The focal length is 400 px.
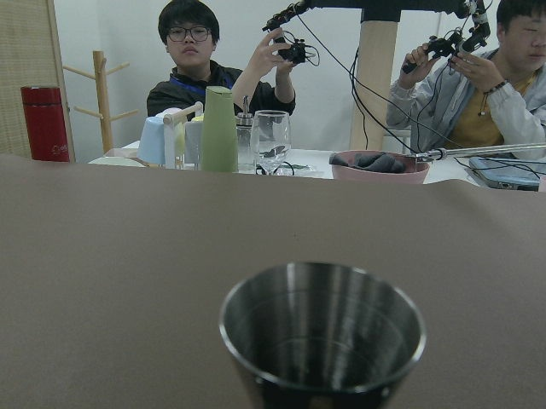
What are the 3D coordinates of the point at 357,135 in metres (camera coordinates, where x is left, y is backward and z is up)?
(-0.256, -1.214, 0.220)

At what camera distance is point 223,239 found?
431 mm

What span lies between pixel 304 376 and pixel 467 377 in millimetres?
119

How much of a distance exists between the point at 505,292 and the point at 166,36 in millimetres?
1283

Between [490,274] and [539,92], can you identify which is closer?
[490,274]

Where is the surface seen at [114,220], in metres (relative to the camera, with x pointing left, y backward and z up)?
(0.188, -0.470, -0.016)

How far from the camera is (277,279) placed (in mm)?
205

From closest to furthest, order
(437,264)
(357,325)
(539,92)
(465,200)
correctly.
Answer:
(357,325) < (437,264) < (465,200) < (539,92)

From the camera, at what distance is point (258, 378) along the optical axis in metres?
0.137

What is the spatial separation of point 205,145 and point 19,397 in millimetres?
536

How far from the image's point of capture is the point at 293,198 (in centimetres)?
56.3

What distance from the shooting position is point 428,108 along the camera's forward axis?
1537mm

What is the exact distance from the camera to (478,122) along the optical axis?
1.402 m

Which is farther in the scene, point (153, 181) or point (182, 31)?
point (182, 31)

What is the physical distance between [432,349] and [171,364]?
0.178m

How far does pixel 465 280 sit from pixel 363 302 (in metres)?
0.217

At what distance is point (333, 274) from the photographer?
20.5 centimetres

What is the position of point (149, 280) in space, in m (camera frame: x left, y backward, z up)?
(0.109, -0.348, -0.065)

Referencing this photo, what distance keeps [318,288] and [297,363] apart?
0.042 metres

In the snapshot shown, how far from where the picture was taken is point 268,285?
20.3 centimetres

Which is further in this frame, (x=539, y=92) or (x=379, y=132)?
(x=539, y=92)

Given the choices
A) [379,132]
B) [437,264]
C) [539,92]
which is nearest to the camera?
[437,264]

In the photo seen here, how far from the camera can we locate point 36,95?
27.13 inches
